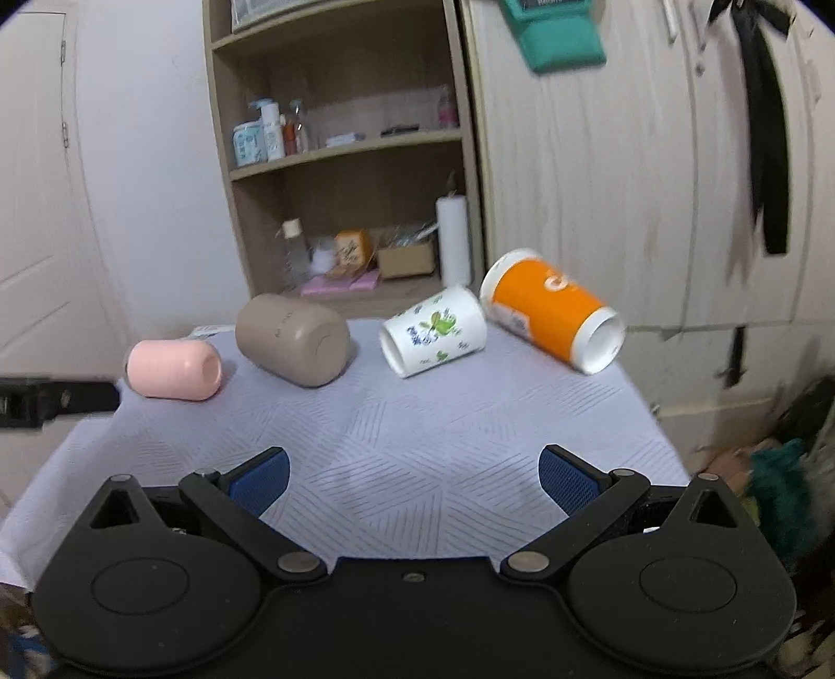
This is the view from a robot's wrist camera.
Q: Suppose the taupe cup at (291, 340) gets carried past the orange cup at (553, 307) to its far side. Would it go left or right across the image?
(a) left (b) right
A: (b)
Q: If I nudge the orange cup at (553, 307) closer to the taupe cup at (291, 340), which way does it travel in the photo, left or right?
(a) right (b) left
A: (b)
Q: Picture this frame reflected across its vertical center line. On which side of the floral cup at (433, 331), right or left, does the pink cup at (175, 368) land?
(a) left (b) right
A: (b)
